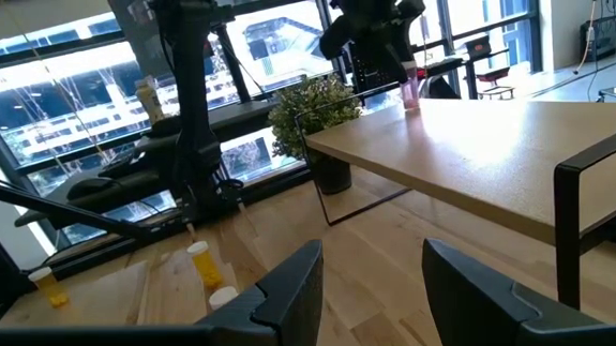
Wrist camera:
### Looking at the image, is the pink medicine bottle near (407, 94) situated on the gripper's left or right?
right

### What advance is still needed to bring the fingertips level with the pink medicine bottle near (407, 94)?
41.6 cm

